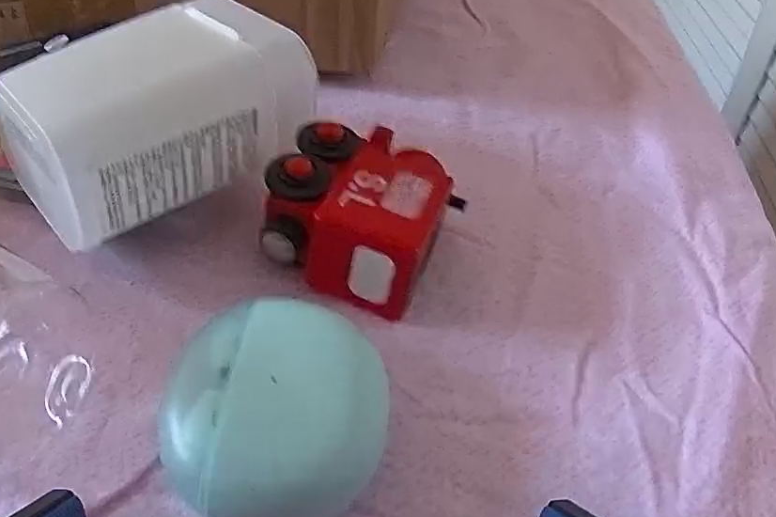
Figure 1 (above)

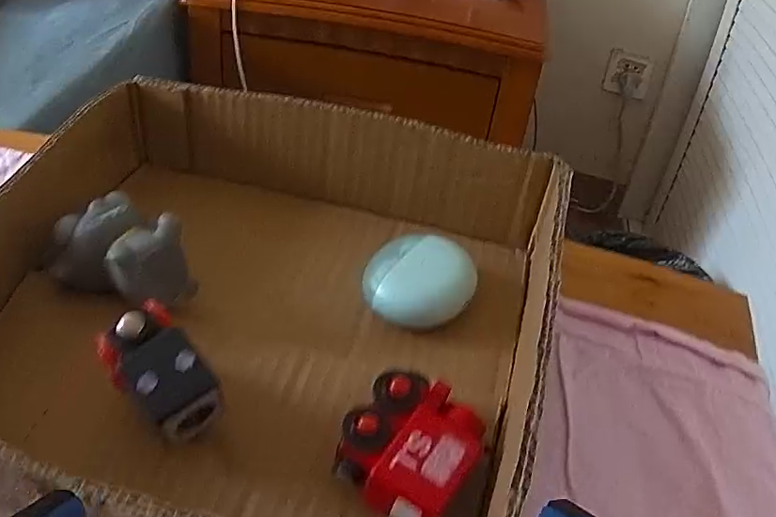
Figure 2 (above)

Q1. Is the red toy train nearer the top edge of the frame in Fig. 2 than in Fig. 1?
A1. No

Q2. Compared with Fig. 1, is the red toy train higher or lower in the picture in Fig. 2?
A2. Lower

